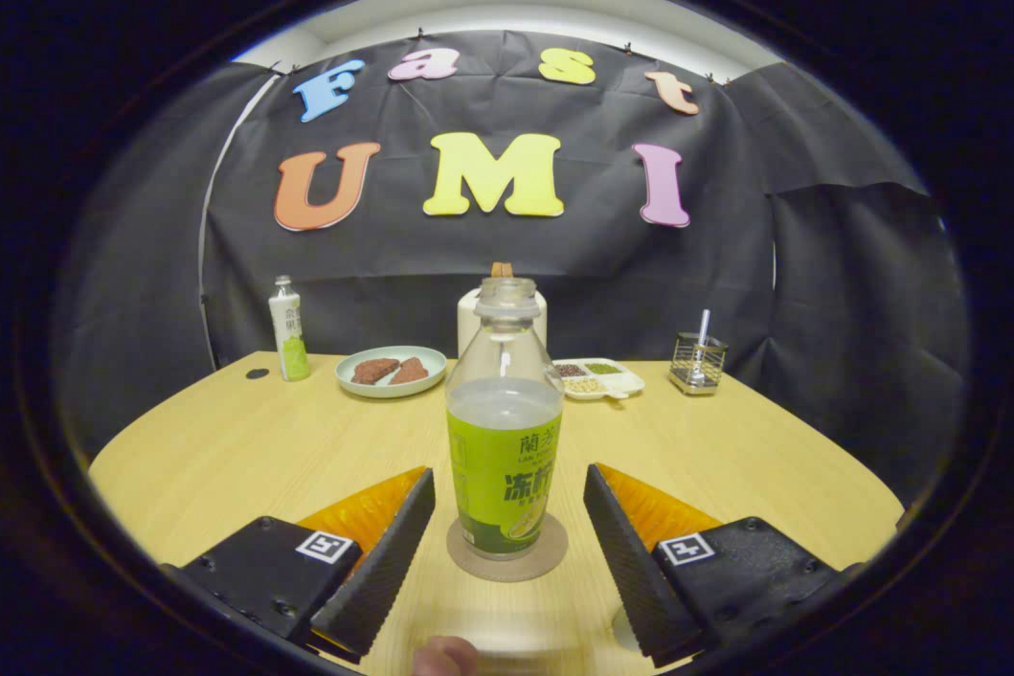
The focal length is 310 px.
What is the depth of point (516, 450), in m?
0.136
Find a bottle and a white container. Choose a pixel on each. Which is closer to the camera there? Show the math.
Bottle: at (505, 384), depth ≈ 13.8 cm
White container: at (466, 322), depth ≈ 37.7 cm
Compare the depths: 13.8 < 37.7
Closer: bottle
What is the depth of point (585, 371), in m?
0.510
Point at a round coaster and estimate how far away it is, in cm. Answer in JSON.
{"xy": [534, 563], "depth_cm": 16.6}
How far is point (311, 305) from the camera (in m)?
0.619
